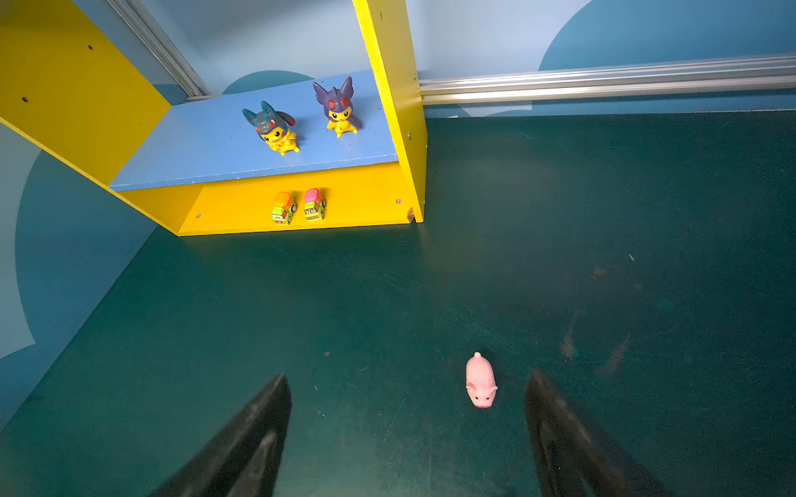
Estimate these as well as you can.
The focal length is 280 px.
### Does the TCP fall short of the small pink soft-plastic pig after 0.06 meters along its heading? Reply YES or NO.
YES

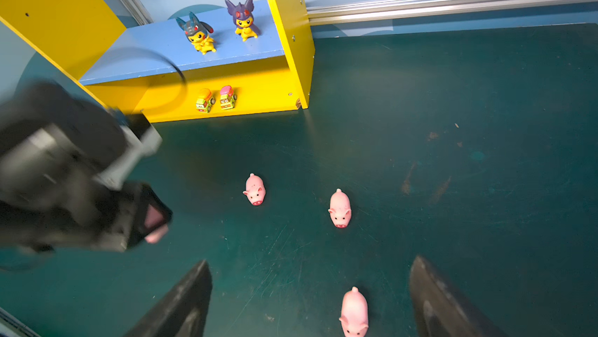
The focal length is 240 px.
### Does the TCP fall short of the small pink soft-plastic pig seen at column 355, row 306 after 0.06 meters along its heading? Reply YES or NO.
YES

